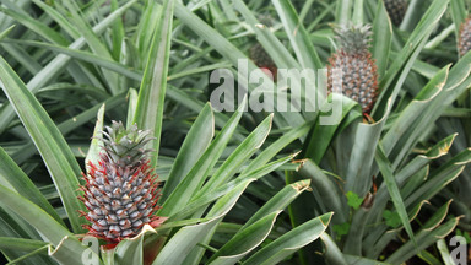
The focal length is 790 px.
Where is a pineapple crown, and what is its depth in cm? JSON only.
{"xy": [125, 144], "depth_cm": 124.2}
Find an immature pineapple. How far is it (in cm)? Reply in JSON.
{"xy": [120, 185], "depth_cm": 126.4}
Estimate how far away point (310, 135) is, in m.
1.680
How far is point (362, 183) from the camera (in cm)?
173.8
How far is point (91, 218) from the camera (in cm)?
128.6
